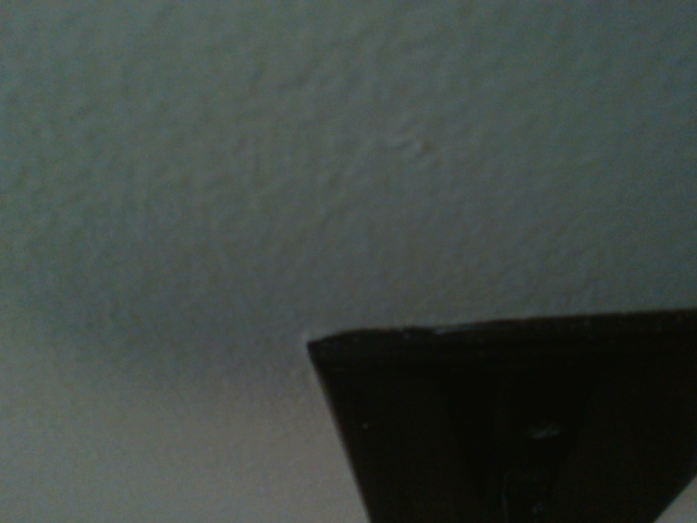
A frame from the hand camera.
The depth of pixel (555, 220) is 0.07 m.
The distance from the camera to pixel (606, 256) comes out to 0.08 m.
The distance from the camera to pixel (506, 170) is 0.07 m.
Pixel (606, 256) and pixel (455, 295) sit about 0.02 m from each other.
Pixel (358, 142) appears at a camera distance of 0.07 m.
The scene depth at pixel (455, 295) is 0.08 m.
The scene depth at pixel (450, 156) is 0.07 m.
The straight-line distance between pixel (506, 170) and pixel (440, 122) is 0.01 m.
